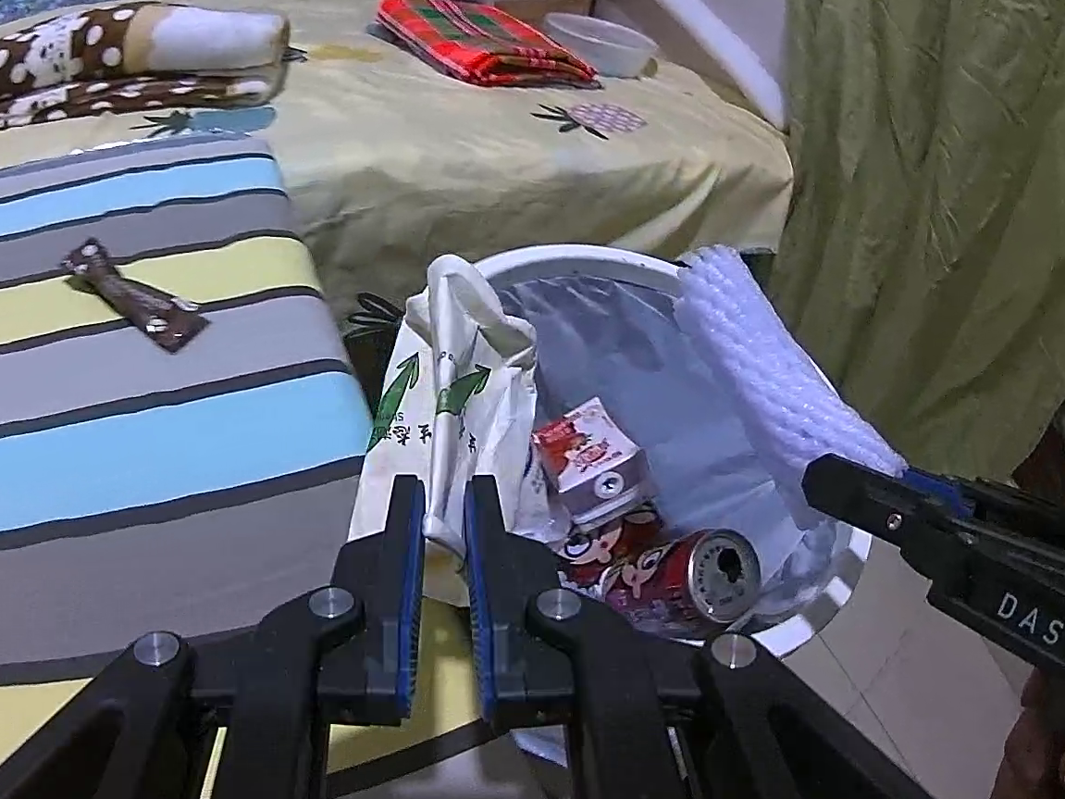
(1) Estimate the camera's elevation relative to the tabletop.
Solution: The camera is at 176 mm.
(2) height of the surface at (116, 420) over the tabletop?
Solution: It's 0 mm up.
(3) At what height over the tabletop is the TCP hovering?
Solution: The tips are 61 mm up.
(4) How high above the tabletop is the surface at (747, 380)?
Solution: It's 60 mm up.
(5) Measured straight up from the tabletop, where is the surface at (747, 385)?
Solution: It's 59 mm up.
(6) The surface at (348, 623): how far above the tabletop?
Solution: It's 97 mm up.
